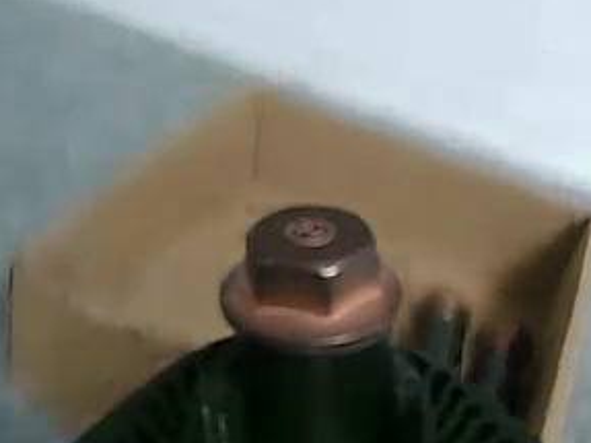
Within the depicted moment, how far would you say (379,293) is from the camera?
10.9cm

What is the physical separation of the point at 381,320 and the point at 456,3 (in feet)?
1.206

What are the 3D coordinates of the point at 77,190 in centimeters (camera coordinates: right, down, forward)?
(-8.9, -1.3, 38.9)

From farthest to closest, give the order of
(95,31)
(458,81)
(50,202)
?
(95,31) > (458,81) > (50,202)

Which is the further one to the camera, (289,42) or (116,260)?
(289,42)

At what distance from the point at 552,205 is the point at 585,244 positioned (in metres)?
0.020

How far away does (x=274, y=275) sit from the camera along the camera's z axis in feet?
0.346

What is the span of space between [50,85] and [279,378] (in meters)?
0.385

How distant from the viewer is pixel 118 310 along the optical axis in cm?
32.6

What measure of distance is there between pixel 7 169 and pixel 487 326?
0.205 m

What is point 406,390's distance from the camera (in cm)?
11.6

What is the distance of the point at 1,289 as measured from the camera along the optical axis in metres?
0.328

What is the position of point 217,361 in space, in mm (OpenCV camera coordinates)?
(-9, 17, 115)

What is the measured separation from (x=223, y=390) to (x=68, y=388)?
16.5 centimetres

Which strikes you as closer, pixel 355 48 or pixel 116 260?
pixel 116 260

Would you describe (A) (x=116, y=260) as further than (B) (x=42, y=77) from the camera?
No

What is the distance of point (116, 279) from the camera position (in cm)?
33.0

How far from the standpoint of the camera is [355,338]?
106mm

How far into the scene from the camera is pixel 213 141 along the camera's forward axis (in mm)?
372

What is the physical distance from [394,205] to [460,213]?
2.7cm

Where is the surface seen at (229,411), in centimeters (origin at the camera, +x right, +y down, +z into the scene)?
(-0.8, 2.3, 11.3)

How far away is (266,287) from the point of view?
10.7cm

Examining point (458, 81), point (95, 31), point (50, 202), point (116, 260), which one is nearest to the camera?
point (116, 260)
